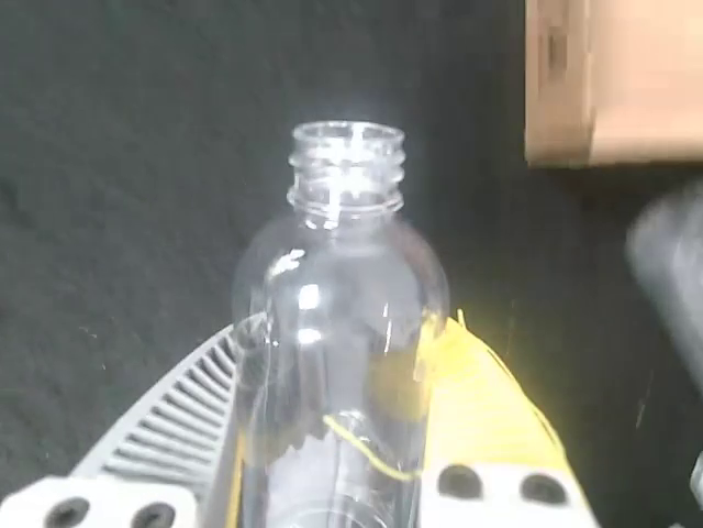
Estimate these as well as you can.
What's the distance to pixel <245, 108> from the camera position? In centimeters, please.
Around 18.4 cm.
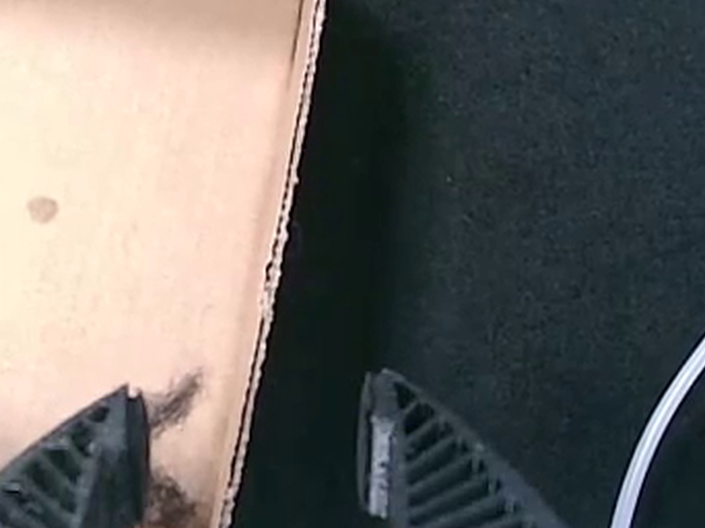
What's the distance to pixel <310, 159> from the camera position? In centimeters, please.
Around 21.7 cm.
